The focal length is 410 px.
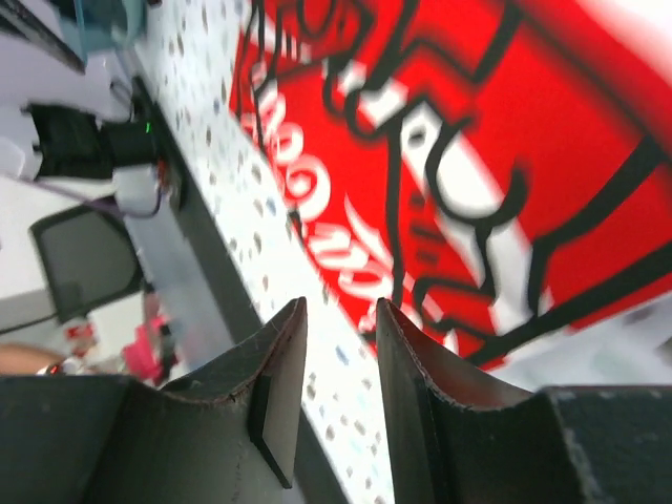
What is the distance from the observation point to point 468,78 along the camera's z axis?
14.0cm

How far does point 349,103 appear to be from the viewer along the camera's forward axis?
0.616ft

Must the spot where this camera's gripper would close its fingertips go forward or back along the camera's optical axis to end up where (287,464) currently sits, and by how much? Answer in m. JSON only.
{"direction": "back", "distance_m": 0.050}

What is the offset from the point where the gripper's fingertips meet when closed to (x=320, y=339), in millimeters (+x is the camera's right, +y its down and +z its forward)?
(-18, 48, 190)

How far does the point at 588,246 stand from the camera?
4.80 inches

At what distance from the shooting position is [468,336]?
6.86 inches

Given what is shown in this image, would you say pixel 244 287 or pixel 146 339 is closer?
pixel 244 287

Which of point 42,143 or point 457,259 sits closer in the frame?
point 457,259

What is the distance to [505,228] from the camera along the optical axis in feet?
0.471

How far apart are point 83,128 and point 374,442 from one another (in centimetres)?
46.7

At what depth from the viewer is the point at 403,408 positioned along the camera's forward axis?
84 millimetres

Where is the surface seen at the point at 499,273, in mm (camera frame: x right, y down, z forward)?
(57, 5, 151)

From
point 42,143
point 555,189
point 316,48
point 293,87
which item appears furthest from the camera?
point 42,143

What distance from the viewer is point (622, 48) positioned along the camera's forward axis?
0.105 metres

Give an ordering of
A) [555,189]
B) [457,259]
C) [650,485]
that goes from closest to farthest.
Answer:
[650,485] < [555,189] < [457,259]

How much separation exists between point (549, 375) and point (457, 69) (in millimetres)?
126

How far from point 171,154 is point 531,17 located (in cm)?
49.6

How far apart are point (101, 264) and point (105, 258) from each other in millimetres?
24

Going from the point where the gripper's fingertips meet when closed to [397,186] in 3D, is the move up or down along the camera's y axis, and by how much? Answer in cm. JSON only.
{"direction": "up", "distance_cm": 4.9}

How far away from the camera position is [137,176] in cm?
75.6

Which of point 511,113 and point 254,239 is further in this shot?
point 254,239

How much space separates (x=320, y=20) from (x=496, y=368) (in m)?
0.175

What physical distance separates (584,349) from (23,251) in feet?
7.609

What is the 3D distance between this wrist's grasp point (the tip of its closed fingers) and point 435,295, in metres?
0.054

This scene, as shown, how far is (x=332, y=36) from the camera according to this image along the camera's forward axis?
18.7 cm

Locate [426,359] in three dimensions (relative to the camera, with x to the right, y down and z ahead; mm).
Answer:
(18, 22, 89)

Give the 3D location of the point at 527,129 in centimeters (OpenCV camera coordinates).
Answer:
(5.7, -4.0, 12.9)
